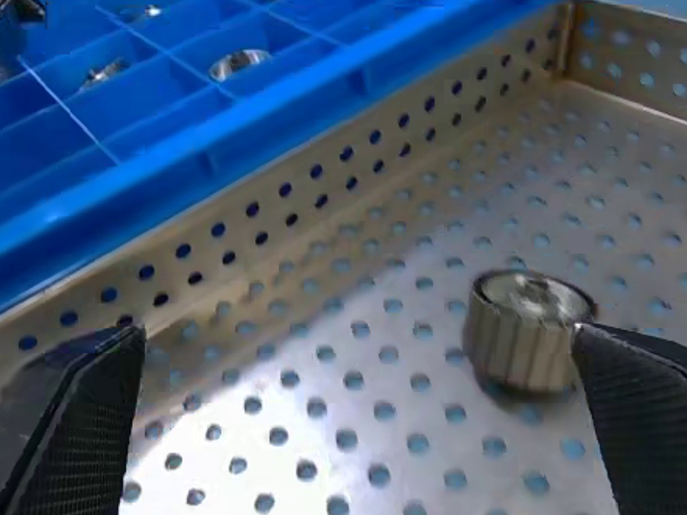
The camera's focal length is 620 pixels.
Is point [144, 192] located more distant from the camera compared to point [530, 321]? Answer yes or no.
Yes.
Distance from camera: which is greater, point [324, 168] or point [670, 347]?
Point [324, 168].
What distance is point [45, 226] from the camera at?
Around 17.6 cm.
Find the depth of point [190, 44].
Around 29.9 cm.
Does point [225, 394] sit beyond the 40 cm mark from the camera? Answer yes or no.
No.
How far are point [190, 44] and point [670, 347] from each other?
Around 27.2 cm.
